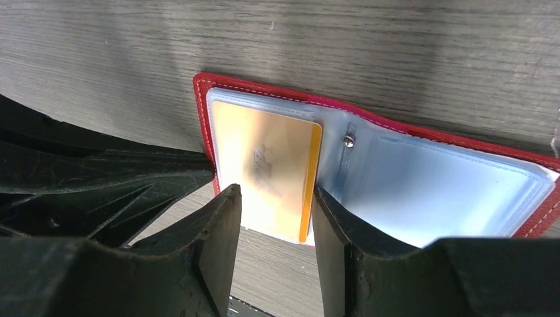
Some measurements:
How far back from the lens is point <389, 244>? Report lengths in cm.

roughly 7.3 centimeters

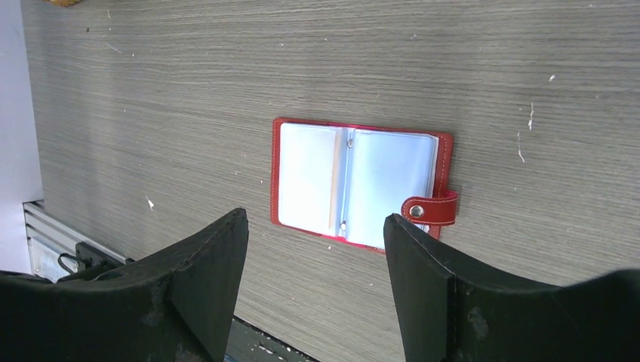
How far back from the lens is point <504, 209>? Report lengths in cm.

roughly 22.7 centimeters

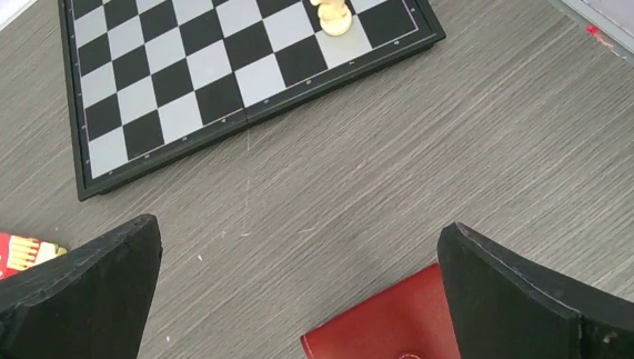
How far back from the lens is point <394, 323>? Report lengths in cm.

roughly 29.6 centimeters

